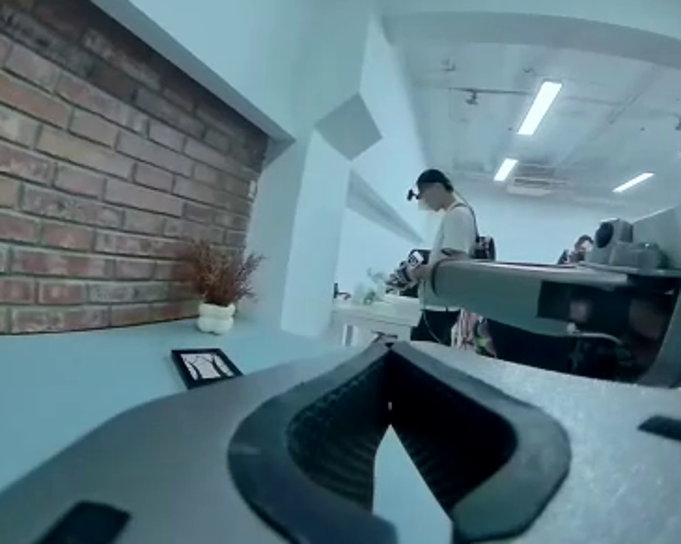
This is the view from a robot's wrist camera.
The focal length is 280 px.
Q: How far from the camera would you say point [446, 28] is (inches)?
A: 36.7 inches
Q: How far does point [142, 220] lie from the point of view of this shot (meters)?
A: 0.659 meters
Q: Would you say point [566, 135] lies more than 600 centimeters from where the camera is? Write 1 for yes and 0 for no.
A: 0
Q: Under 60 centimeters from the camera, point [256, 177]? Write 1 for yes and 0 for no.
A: 0
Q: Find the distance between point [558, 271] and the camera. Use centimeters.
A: 11.4 centimeters
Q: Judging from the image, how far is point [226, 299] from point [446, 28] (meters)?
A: 1.445 meters
